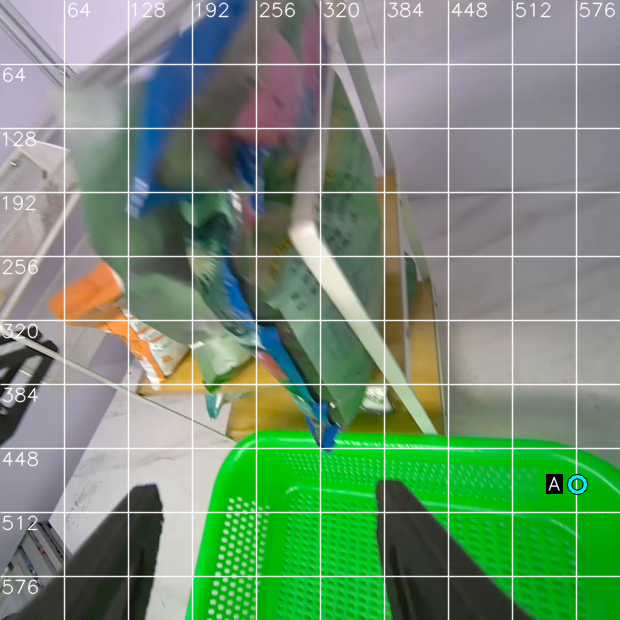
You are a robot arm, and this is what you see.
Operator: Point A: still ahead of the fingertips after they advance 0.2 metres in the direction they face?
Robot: Nope.
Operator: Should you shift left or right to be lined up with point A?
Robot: Right.
